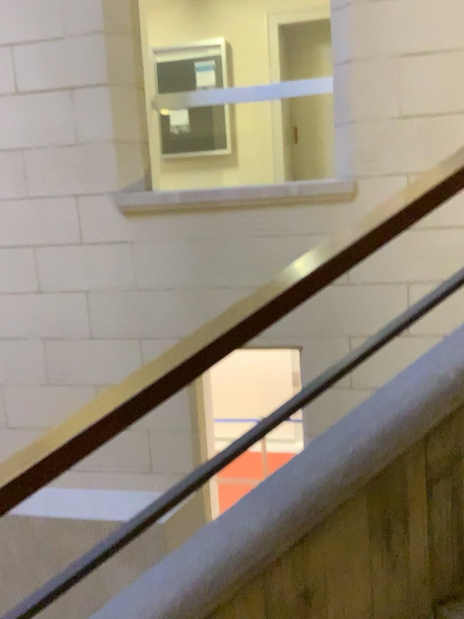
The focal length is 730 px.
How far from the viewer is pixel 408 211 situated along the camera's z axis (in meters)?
1.56

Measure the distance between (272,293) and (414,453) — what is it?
0.47 m

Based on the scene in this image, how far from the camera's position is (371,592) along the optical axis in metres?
1.53

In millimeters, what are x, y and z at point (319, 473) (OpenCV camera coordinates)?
(187, 350, 1538)

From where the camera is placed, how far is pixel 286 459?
1.71m

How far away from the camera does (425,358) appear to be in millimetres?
1763

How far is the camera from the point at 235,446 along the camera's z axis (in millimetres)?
1443

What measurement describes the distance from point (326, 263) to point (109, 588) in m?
0.83

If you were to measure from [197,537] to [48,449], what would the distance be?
434 mm

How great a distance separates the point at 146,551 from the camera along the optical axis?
1.59 meters

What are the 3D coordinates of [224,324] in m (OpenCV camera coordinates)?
(-0.01, 0.03, 1.42)

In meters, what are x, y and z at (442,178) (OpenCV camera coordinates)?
(0.46, -0.29, 1.60)

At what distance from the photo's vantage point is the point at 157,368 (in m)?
1.38

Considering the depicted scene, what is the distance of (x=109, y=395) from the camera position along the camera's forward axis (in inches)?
53.0

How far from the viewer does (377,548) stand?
5.01 ft
